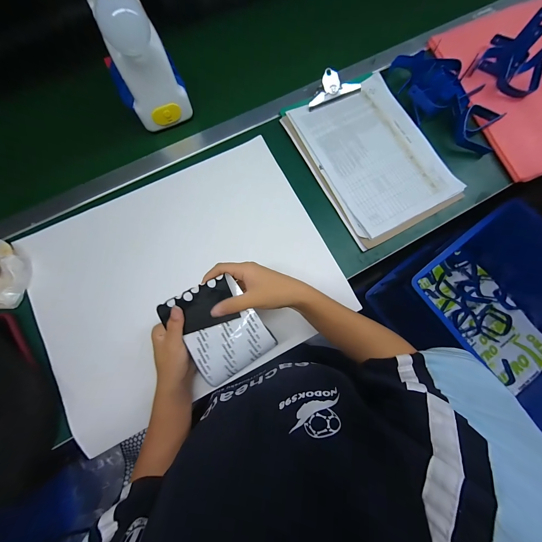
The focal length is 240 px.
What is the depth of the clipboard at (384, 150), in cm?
44.7
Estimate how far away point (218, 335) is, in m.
0.295
